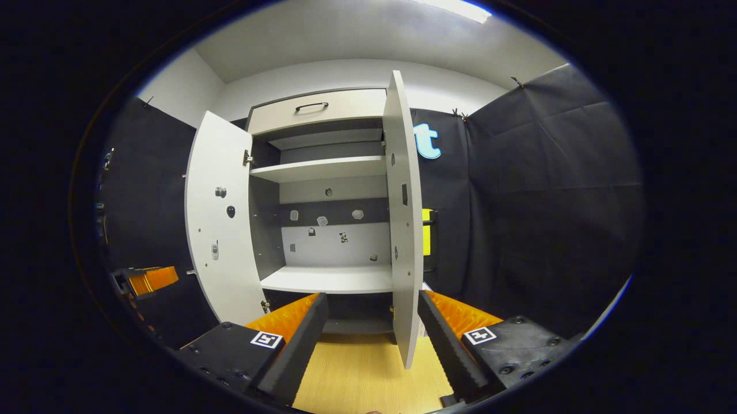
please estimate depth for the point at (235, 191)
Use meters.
0.471
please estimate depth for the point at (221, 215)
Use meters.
0.403
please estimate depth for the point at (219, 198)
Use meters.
0.394
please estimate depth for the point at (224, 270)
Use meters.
0.385
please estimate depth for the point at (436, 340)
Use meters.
0.084
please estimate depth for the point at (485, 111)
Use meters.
0.892
